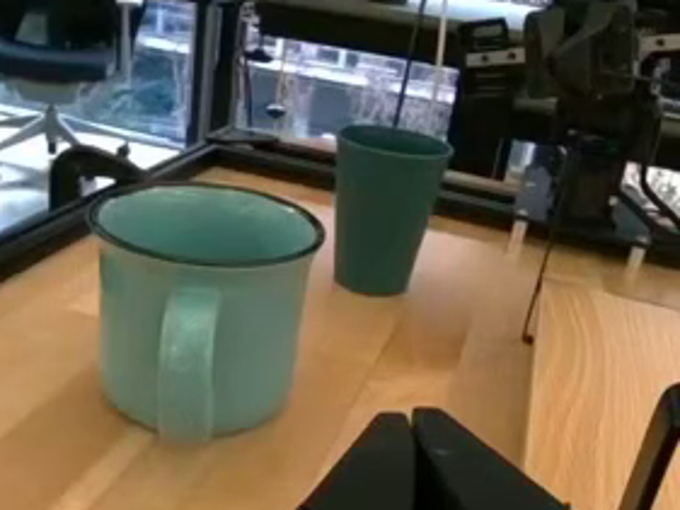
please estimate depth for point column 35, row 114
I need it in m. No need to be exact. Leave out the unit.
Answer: 3.1
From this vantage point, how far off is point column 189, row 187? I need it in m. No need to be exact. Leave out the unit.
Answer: 0.4
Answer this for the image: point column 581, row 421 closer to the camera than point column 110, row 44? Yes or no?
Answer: yes
